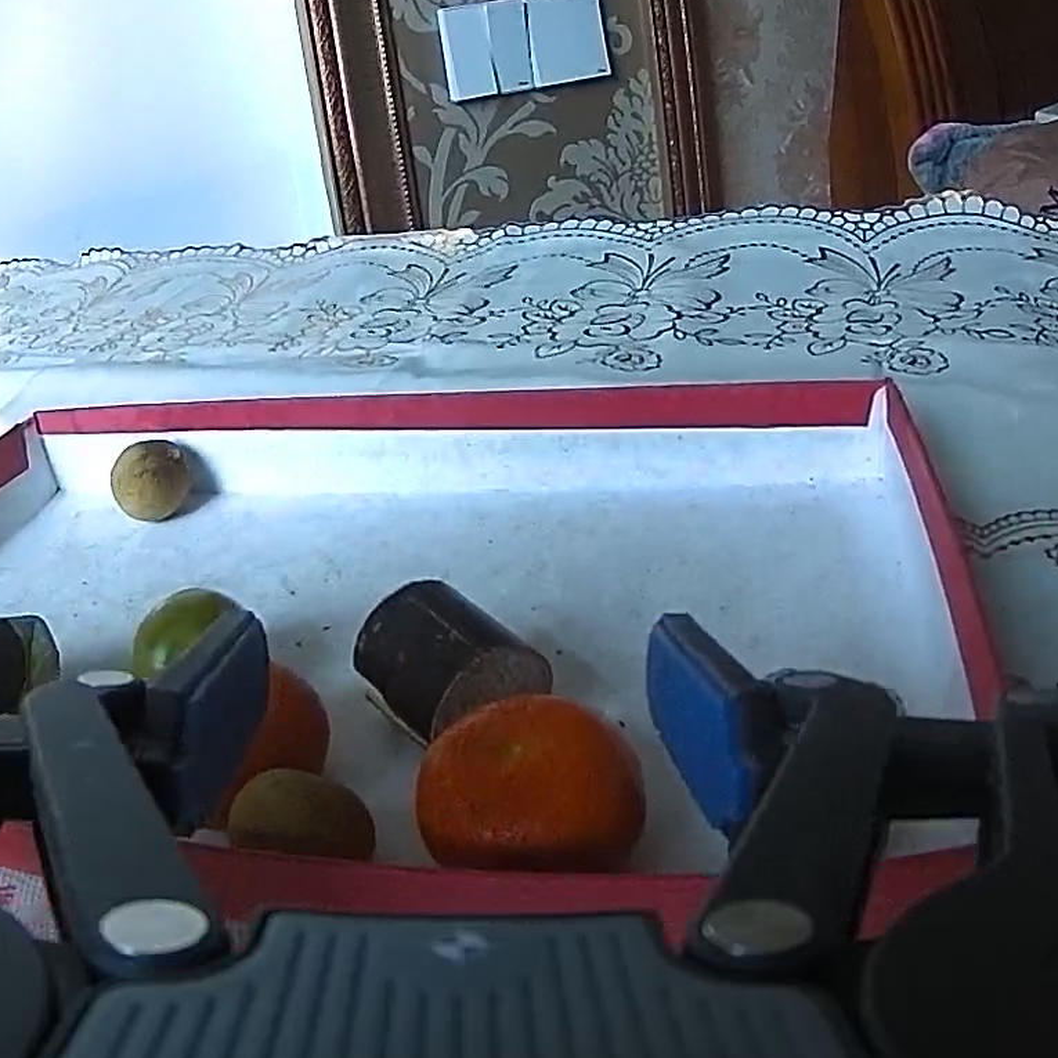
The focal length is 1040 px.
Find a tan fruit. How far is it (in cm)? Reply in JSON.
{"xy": [152, 479], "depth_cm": 34.7}
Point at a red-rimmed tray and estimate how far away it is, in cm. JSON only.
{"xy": [938, 499], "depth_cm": 23.6}
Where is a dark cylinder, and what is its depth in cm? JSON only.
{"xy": [447, 675], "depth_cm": 21.0}
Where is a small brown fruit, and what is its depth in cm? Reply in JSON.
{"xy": [302, 813], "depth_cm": 18.3}
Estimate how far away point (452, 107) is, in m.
0.936
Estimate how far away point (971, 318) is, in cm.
42.0
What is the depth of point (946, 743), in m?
0.079
